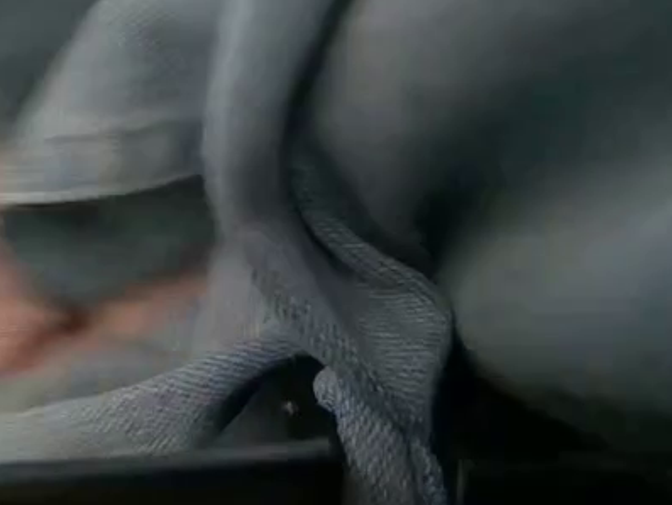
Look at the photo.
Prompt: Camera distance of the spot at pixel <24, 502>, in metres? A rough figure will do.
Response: 0.03 metres.

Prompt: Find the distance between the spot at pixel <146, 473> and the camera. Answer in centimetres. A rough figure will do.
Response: Looks like 4 centimetres.

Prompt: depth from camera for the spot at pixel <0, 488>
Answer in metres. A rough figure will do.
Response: 0.03 metres.

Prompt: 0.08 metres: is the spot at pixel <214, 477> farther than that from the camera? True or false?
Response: False

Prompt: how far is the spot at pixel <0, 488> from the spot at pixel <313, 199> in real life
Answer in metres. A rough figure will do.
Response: Roughly 0.07 metres in a straight line.

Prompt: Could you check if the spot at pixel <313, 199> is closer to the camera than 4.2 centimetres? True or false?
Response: False

